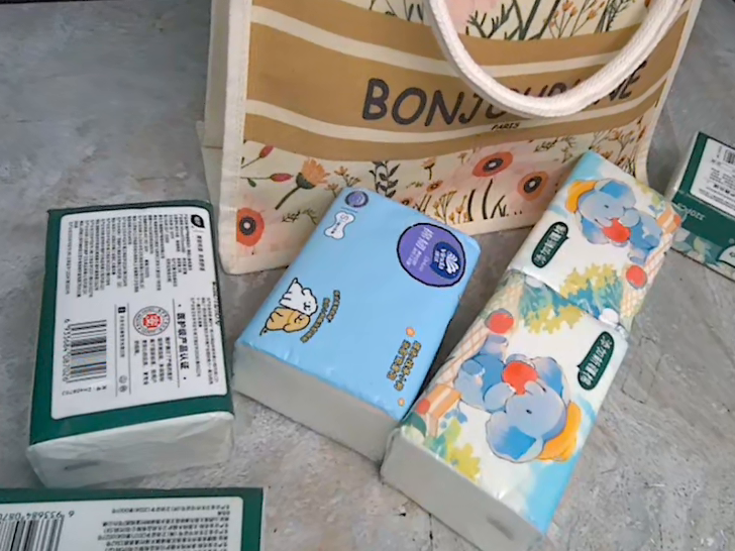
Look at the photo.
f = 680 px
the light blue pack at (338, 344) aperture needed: 9.7 centimeters
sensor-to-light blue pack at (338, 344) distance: 37.0 centimeters
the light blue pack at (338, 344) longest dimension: 13.8 centimeters
